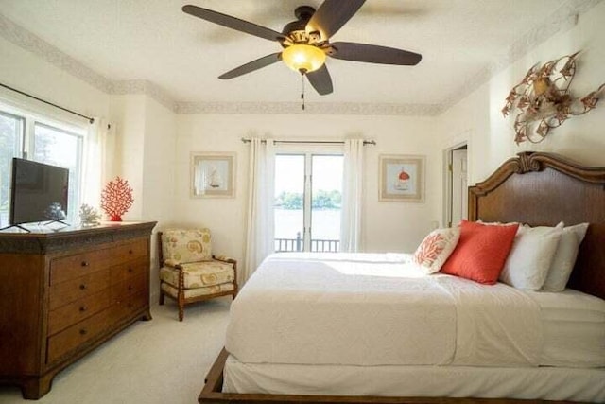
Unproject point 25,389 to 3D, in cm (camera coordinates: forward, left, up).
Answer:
(189, 171, -116)

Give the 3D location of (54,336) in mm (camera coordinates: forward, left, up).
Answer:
(2016, 1632, -883)

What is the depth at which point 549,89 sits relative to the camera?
6.91 feet

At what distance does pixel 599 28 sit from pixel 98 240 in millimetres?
3697

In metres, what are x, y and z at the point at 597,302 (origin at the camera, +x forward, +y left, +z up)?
(1.60, -1.54, -0.52)

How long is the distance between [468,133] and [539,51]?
3.55 feet

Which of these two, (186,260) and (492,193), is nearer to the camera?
(492,193)

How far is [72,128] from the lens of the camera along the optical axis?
118 inches

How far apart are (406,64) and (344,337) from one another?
5.90 feet

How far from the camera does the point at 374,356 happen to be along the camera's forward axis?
1563 mm

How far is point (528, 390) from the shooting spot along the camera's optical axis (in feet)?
5.03

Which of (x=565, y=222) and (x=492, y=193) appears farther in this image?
(x=492, y=193)

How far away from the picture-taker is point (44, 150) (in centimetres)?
279

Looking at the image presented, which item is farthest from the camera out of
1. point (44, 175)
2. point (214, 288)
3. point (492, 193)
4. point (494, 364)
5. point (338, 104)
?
point (338, 104)

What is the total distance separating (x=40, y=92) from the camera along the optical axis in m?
2.63

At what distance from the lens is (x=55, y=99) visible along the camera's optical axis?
9.16ft

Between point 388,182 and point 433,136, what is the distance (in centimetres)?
87

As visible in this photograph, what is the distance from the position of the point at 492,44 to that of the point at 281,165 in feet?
8.68

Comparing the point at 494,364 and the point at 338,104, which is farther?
the point at 338,104

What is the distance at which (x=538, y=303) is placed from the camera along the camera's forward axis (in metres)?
1.59

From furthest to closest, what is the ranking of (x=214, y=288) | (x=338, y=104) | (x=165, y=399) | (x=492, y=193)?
1. (x=338, y=104)
2. (x=214, y=288)
3. (x=492, y=193)
4. (x=165, y=399)

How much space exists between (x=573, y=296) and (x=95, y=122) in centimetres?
413

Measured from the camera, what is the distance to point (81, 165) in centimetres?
318
